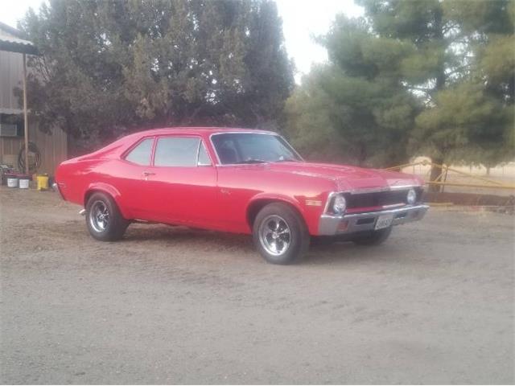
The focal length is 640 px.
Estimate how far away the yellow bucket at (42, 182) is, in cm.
1562.5
